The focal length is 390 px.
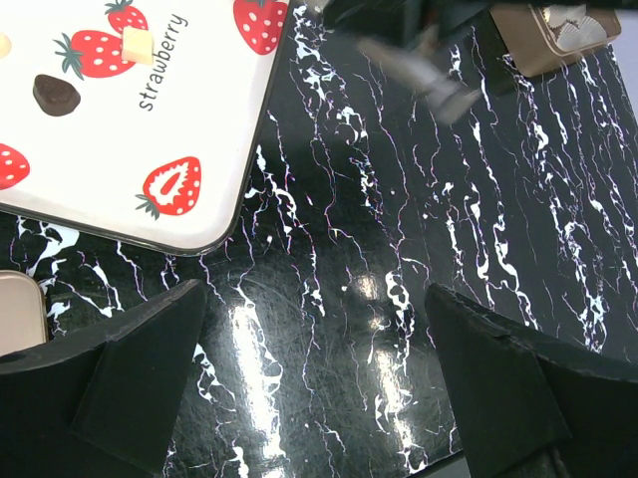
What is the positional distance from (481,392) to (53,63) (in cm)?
39.7

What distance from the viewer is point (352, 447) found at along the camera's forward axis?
367mm

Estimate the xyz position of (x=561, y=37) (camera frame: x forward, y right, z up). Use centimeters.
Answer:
(57.3, 36.0, 30.7)

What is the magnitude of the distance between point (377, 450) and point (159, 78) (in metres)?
0.411

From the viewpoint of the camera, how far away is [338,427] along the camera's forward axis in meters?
0.366

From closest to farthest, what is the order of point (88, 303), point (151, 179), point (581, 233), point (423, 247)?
1. point (88, 303)
2. point (151, 179)
3. point (423, 247)
4. point (581, 233)

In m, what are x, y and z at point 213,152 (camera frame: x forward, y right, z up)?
(0.362, -0.100, 0.084)

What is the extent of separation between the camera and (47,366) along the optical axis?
0.212 feet

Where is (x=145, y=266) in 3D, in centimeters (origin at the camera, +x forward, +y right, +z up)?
(32.6, -14.8, -2.0)

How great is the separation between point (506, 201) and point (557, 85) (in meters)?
0.247

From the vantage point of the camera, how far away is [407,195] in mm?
447

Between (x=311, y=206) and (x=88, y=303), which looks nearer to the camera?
(x=88, y=303)

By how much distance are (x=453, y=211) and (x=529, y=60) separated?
0.902ft

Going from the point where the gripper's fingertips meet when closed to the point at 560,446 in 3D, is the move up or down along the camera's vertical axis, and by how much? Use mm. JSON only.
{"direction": "down", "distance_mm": 17}

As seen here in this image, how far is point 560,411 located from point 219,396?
309 millimetres

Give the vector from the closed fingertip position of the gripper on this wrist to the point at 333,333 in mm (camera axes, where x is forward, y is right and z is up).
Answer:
(232, 15, -69)

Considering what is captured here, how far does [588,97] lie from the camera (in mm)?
627

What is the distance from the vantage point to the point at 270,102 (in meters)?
0.401

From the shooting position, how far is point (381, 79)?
46.4cm

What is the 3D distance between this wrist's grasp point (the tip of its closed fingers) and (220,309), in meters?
0.217

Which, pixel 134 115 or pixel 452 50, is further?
pixel 452 50

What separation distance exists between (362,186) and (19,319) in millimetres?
324

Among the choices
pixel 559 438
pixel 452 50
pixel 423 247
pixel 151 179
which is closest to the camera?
pixel 559 438

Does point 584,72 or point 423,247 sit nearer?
point 423,247

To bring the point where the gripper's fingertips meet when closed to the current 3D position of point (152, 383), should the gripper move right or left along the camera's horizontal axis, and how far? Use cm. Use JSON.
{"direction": "left", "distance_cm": 4.3}

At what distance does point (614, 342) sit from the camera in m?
0.541

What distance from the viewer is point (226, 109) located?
1.233 ft
